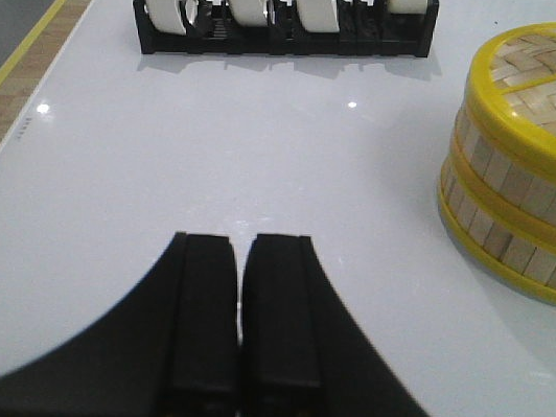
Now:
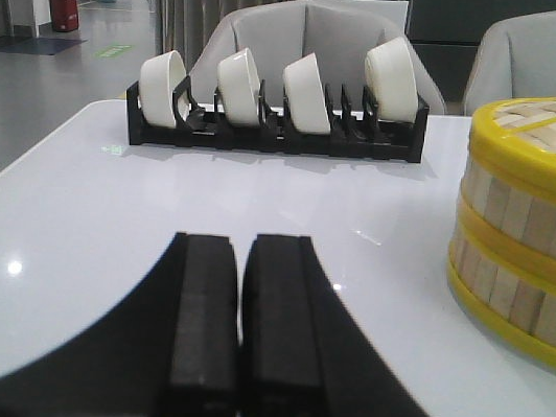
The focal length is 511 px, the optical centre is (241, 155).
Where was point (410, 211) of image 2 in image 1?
[411, 121]
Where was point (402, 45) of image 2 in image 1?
out of view
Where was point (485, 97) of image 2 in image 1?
out of view
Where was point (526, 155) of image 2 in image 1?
[510, 125]
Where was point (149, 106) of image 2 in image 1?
[157, 13]
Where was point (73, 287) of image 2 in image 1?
[117, 227]
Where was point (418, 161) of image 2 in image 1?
[426, 55]
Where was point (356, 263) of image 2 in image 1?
[358, 187]
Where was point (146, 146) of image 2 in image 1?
[159, 55]
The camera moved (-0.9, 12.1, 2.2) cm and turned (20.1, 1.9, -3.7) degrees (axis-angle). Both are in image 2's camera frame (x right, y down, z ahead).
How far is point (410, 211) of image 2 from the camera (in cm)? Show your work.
In image 1: (411, 121)
Lens distortion: small
With the camera's turn undone = (411, 121) rotated by (-20.1, -1.9, 3.7) degrees = (395, 315)
Shift in y = 315 - 211 = 104 px
Pixels from centre = 315 - 155 = 160 px
Depth = (focal length * move down - pixels from centre * move ahead) / shift = (511 * 12.1 - 160 * 2.2) / 104 = (6183.1 - 352) / 104 = 5831.1 / 104 = 56.1 cm
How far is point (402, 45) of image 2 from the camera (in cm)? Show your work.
In image 1: out of view, so can't triangulate
Estimated depth ≈ 68.0 cm
